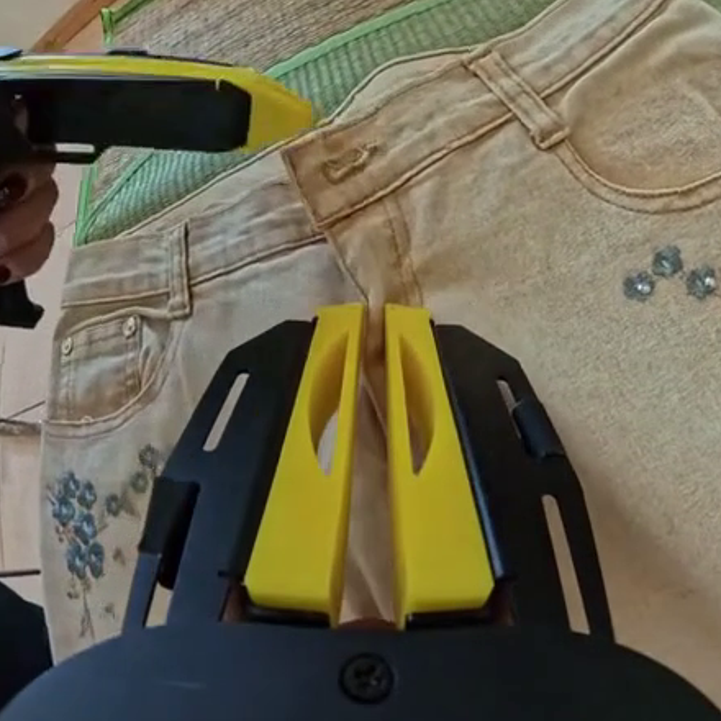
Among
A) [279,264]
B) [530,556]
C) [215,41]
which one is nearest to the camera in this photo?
[530,556]

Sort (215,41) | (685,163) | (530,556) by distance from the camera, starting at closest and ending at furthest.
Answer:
(530,556) → (685,163) → (215,41)

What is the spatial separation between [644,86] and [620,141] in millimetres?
33

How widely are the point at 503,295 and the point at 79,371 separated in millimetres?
222

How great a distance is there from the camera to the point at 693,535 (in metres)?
0.12

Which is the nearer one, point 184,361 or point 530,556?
point 530,556

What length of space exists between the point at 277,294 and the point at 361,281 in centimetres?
3.9

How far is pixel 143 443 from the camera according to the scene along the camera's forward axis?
7.81 inches

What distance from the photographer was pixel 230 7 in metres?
0.28

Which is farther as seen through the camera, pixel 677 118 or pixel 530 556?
pixel 677 118

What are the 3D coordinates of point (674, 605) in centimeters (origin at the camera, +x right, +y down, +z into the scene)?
(9.9, 8.0, 11.4)

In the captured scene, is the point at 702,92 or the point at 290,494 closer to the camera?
the point at 290,494

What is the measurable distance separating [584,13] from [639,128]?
0.07 meters

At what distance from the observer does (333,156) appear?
0.19 meters

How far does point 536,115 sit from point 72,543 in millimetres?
301

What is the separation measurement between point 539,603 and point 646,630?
0.10 meters

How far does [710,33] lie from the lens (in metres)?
0.13

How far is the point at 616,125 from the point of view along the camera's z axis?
149mm

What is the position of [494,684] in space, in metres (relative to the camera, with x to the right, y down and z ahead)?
(0.016, 0.039, 0.046)

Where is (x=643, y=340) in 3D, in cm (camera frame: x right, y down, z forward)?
(9.5, -0.6, 13.7)

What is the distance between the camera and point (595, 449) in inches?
5.34

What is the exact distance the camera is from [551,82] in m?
0.16

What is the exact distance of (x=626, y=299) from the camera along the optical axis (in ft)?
0.47
